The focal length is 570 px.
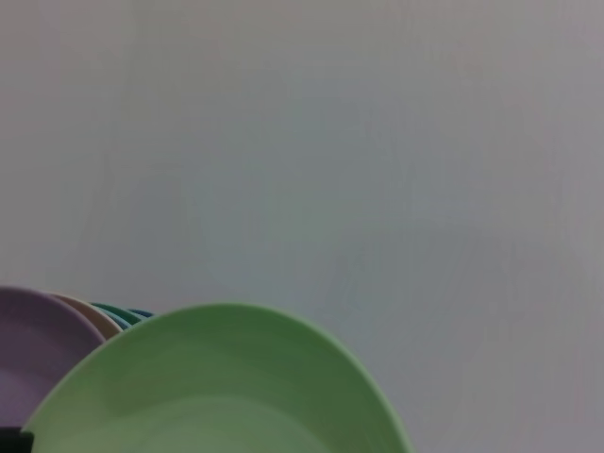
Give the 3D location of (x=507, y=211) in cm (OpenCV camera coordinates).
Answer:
(17.5, -1.4, 50.7)

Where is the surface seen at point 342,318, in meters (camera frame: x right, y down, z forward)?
(0.031, 0.082, 0.517)

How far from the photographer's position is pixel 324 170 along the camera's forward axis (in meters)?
0.545

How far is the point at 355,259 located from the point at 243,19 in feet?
0.897

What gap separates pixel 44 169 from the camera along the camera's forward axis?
1.960 feet

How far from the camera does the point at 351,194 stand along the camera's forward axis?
1.758 ft

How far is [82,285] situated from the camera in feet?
1.861

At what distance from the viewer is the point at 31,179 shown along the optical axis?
0.598 meters

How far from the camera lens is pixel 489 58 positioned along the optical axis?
53.4cm

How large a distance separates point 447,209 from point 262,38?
254mm

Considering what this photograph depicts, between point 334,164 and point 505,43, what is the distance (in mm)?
192

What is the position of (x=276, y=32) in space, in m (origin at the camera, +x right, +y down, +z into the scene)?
(-0.033, -0.197, 0.580)

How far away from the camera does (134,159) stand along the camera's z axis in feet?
1.911

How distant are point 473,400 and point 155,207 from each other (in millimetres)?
345

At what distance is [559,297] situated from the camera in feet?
1.597

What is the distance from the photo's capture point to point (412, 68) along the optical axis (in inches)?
21.52

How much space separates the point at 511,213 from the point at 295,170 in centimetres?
20.1

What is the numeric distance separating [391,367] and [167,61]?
37.9 cm
